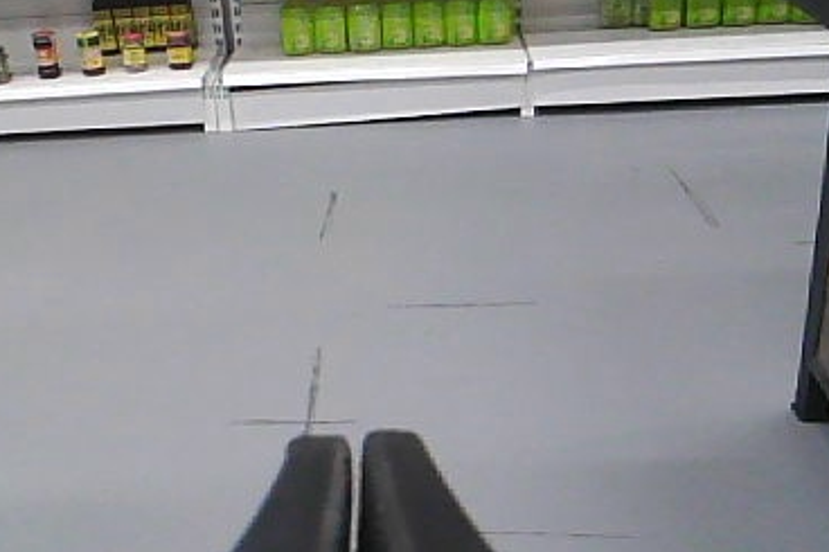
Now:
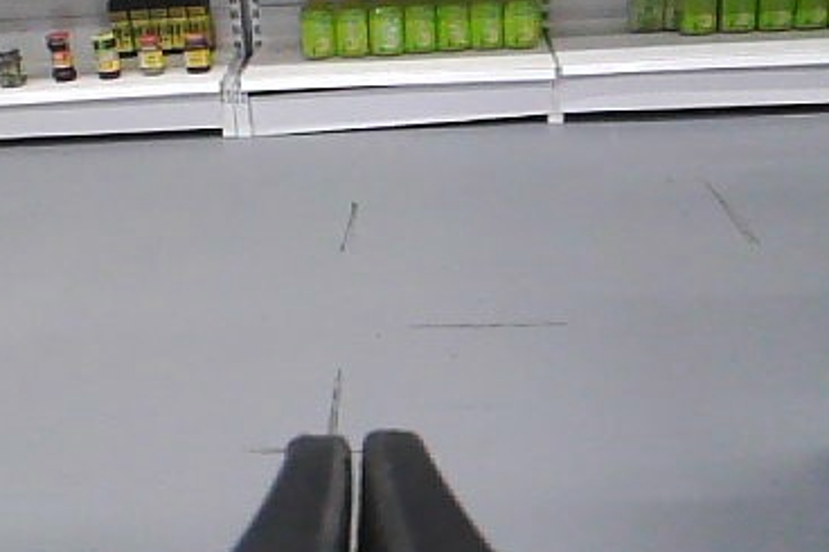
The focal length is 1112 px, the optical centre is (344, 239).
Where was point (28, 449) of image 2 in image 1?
[21, 423]
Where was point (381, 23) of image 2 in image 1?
[360, 20]
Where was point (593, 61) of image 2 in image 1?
[564, 56]
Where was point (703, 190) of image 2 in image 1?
[669, 177]
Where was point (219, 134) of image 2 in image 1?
[201, 128]
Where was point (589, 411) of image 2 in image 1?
[556, 381]
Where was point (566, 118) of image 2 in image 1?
[537, 111]
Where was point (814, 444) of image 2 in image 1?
[767, 409]
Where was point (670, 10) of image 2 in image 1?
[637, 6]
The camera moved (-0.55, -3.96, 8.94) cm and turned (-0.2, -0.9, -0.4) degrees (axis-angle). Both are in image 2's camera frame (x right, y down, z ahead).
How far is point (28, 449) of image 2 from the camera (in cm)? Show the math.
Same point in image 1: (21, 423)
Lens distortion: small
Without the rotation = (21, 423) rotated by (0.2, 0.9, 0.4) degrees = (39, 416)
Disparity in y = 416 - 449 = -33 px
Pixels from centre = 416 - 239 = 177 px
Depth = (focal length * move down - pixels from centre * move ahead) / disparity = (1112 * (-3.96) - 177 * 8.94) / (-33) = (-4403.52 - 1582.38) / (-33) = -5985.9 / (-33) = 181.4 cm
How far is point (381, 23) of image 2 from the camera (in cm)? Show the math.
Same point in image 1: (360, 20)
Lens distortion: small
Without the rotation = (360, 20) rotated by (0.2, 0.9, 0.4) degrees = (379, 16)
Disparity in y = 16 - 23 = -7 px, too small to triangulate
Depth: about 325.0 cm
